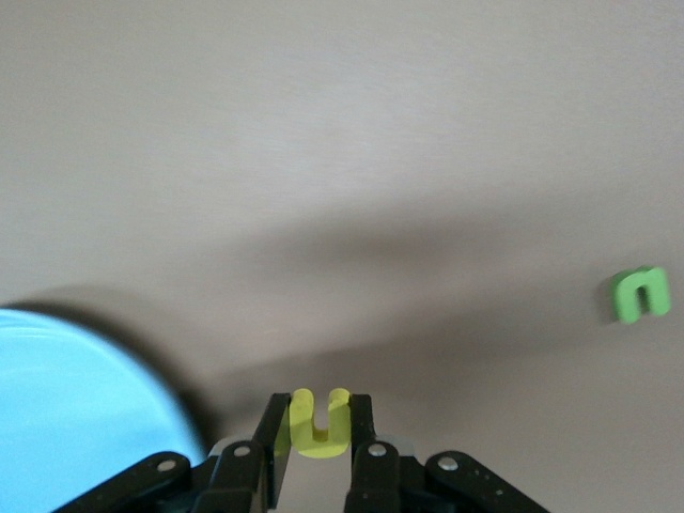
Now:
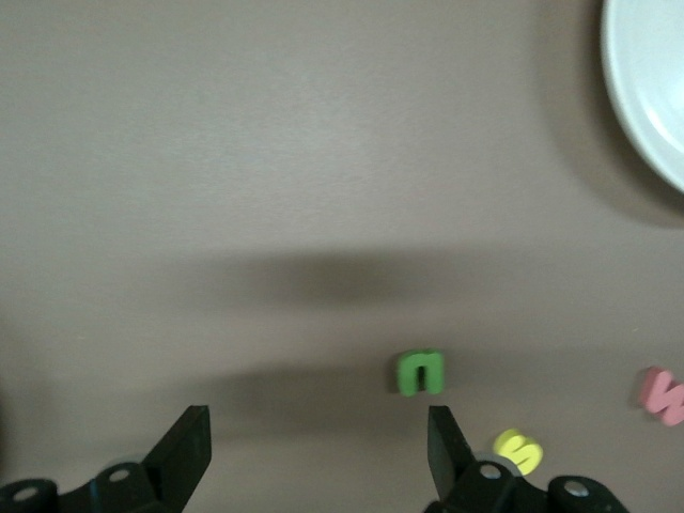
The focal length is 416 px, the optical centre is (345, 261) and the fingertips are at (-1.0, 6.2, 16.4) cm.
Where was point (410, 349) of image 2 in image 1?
[621, 270]
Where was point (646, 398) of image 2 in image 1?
out of view
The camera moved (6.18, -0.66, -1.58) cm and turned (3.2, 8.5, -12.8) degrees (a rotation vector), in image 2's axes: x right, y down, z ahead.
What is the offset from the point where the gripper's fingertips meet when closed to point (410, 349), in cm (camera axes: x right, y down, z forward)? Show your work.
In image 1: (621, 270)
Lens distortion: small
Without the rotation = (621, 270) rotated by (-3.2, -8.5, 12.8) degrees = (531, 342)
Disparity in x = 531 − 410 = 121 px
Pixels from centre = 531 − 345 = 186 px
Depth = (focal length × move right − pixels from centre × move ahead) / disparity = (416 × 6.18 − 186 × (-1.58)) / 121 = (2570.88 − (-293.88)) / 121 = 2864.76 / 121 = 23.7 cm
Right of the camera = (x − centre x) × depth / focal length = (410 − 345) × 23.7 / 416 = 3.7 cm
Down from the camera = (y − centre y) × depth / focal length = (349 − 261) × 23.7 / 416 = 5.0 cm
From the fingertips = (right, down, depth) − fingertips = (3.7, 5.0, 23.7) − (-1.0, 6.2, 16.4) = (4.7, -1.2, 7.3) cm
If I closed now, would that point be between the fingertips? no
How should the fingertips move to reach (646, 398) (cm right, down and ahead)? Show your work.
In image 1: out of view, so can't triangulate
Depth ≈ 24.1 cm
Right of the camera ≈ 17.7 cm
Down from the camera ≈ 8.0 cm
From the fingertips = (right, down, depth) − fingertips = (17.7, 8.0, 24.1) − (-1.0, 6.2, 16.4) = (18.7, 1.8, 7.7) cm
If I closed now, would that point be between the fingertips? no
